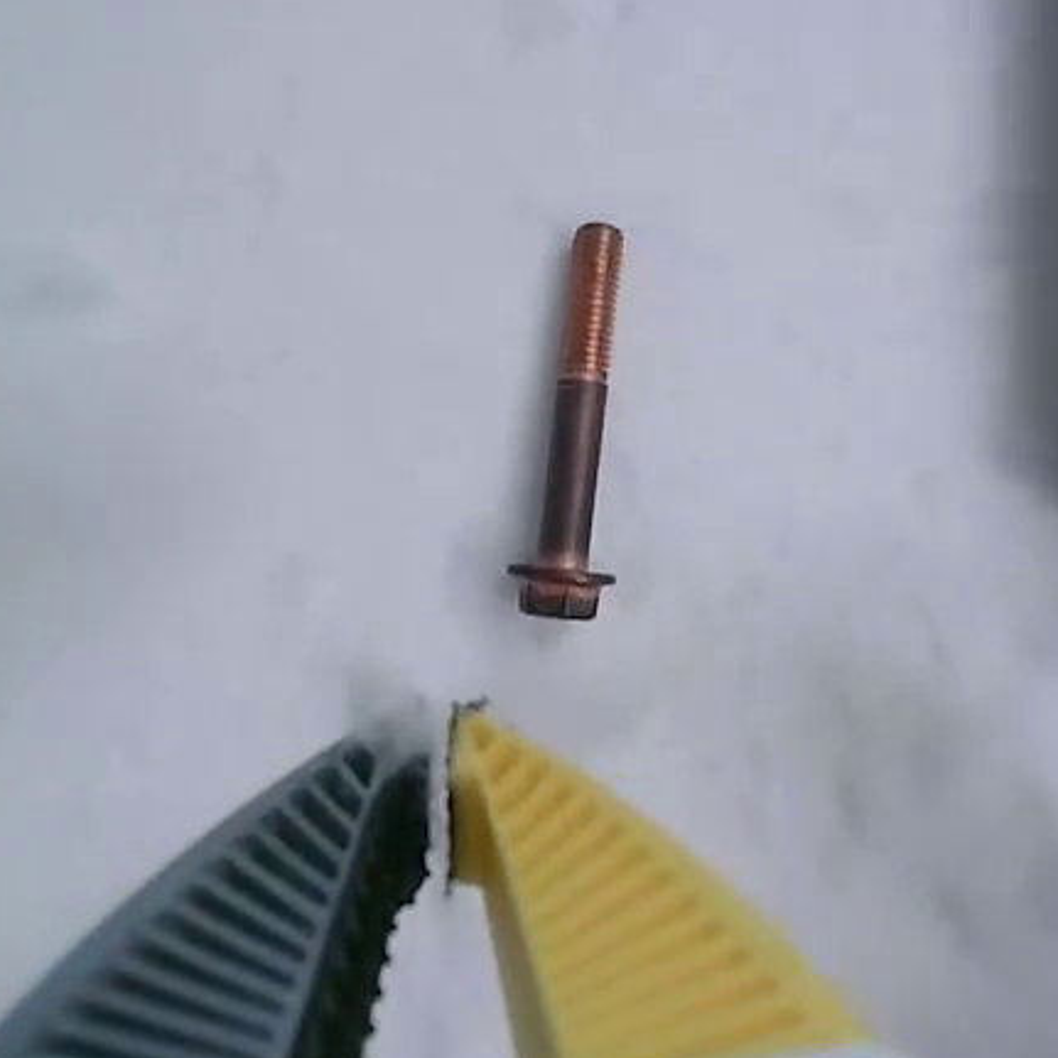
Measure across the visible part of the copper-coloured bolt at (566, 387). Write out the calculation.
True size: about 7.3 cm
Endpoints: (559, 617), (571, 246)
Size in pixels = sqrt((571 - 559)^2 + (617 - 246)^2) = 371 px
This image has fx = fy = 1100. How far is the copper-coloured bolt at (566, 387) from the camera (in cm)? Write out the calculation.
Distance from the camera = focal length * true size / size in pixels = 1100 * 7.3 / 371 = 21.6 cm
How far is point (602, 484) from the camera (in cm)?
22.0
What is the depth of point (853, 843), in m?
0.223
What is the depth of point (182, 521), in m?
0.219
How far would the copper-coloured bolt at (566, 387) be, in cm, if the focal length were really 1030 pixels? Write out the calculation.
Distance from the camera = focal length * true size / size in pixels = 1030 * 7.3 / 371 = 20.3 cm
